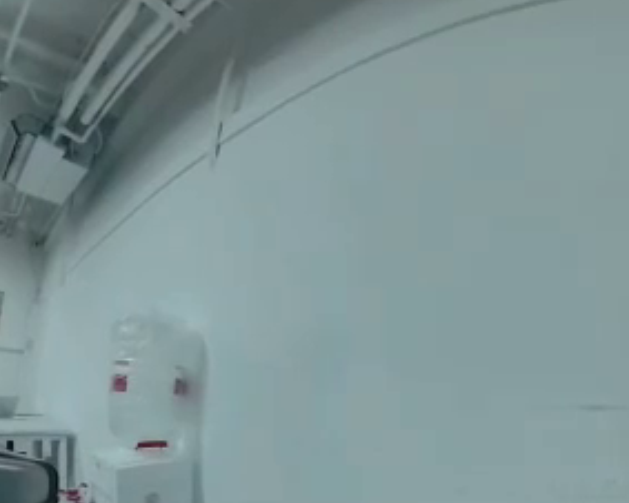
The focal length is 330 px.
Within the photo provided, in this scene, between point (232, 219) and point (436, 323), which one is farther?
point (232, 219)

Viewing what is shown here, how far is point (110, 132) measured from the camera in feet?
8.969

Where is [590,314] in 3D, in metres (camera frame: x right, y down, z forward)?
(0.498, 0.083, 0.496)

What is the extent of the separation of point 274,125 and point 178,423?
114.0 centimetres

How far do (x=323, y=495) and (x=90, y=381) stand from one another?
181.3 cm

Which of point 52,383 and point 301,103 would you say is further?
point 52,383

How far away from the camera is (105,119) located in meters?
2.628

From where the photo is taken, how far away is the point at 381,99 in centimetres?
103.5

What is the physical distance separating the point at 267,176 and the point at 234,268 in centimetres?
33.9

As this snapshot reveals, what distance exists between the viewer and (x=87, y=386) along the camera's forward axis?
5.852 ft

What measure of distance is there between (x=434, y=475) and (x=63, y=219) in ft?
13.917

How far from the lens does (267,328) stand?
0.964 meters

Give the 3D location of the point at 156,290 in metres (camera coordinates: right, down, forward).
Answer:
(-0.720, 0.149, 1.486)

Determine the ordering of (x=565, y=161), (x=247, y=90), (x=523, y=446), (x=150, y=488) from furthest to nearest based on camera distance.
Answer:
(x=247, y=90), (x=150, y=488), (x=565, y=161), (x=523, y=446)

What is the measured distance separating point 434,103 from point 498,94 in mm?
172

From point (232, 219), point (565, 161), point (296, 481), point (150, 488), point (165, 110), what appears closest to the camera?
point (565, 161)

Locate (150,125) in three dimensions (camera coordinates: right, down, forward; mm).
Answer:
(-1158, -940, 2389)

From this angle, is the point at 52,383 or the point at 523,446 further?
the point at 52,383

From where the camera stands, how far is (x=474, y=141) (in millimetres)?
789

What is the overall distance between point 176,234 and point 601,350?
1565 mm

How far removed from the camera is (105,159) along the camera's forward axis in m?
2.965

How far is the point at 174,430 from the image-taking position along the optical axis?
997mm

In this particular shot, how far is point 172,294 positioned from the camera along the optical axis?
1.378 meters
